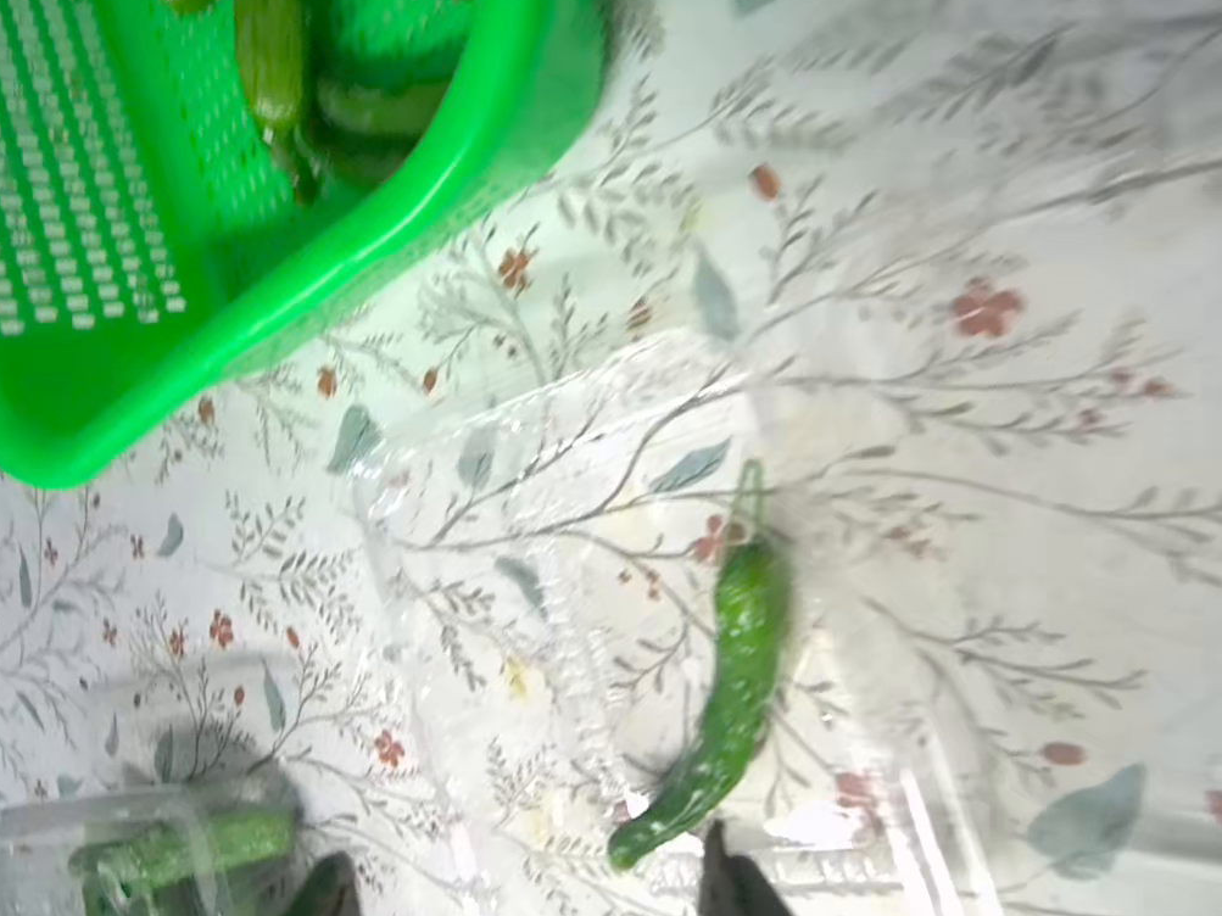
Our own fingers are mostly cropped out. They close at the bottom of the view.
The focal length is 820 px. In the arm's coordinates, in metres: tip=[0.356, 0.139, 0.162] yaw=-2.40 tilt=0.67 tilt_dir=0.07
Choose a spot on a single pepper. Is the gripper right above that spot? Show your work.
Single pepper: at (738, 681)
Spot straight below the gripper: (845, 603)
Error right in the image ~ -0.023 m
Error up in the image ~ -0.019 m
Image right, in the arm's axes = (cos(yaw), sin(yaw)) = (cos(-2.40), sin(-2.40)) = (-0.737, -0.675)
Image up, in the arm's axes = (-sin(yaw), cos(yaw)) = (0.675, -0.737)
Move = error right * image right + error up * image up = -0.023 * (-0.737, -0.675) + (-0.019) * (0.675, -0.737) = (0.004, 0.030) m
Goal = tip + move = (0.356, 0.139) + (0.004, 0.030) = (0.360, 0.169) m
Distance to move = sqrt(0.004**2 + 0.030**2) = 0.030 m
Lined up (within 0.02 m)? 0.030 >= 0.02, so no
